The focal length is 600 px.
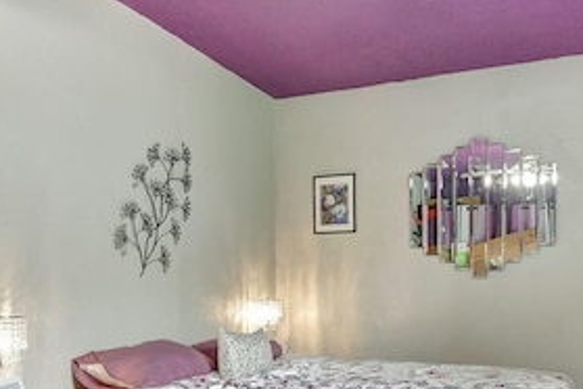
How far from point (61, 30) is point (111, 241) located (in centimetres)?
103

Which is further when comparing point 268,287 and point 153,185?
point 268,287

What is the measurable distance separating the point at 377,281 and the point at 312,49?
170 cm

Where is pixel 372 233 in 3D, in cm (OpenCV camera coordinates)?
(61, 31, 450)

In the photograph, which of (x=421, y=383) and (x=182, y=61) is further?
(x=182, y=61)

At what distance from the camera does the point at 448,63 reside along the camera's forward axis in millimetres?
4199

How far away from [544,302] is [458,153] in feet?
3.82

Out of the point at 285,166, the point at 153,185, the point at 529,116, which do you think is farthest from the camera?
the point at 285,166

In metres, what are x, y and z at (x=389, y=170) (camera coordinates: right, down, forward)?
(0.72, -0.16, 4.51)

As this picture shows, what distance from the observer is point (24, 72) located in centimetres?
274

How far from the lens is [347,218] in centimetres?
460

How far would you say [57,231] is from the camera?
281 cm

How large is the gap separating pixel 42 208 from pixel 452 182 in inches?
107

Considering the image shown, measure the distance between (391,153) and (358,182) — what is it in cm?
33

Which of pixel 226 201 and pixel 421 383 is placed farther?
pixel 226 201

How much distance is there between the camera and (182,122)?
3.80 metres

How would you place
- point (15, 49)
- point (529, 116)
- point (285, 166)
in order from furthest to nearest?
point (285, 166), point (529, 116), point (15, 49)

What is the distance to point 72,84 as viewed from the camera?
2996 millimetres

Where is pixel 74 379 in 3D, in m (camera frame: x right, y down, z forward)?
(-1.04, 0.89, 2.78)

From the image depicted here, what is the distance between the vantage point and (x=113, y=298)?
310 cm

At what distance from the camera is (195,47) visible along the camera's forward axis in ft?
13.0

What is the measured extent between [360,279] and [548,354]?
140cm

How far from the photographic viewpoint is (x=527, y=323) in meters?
3.94
